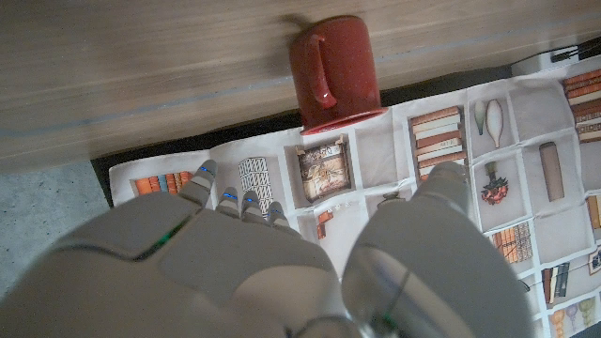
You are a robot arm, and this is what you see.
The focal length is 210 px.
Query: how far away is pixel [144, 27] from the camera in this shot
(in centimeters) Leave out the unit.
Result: 13.5
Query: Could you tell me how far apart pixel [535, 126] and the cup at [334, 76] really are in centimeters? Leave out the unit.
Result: 81.5
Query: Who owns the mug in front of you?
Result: I can't tell who owns it from this photo.
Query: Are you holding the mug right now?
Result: No, the mug is beyond my fingertips and I'm not holding it.
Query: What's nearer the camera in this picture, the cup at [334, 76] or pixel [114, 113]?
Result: cup at [334, 76]
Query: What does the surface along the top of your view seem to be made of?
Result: It seems to be made of wood, or something with a wood-grain finish.
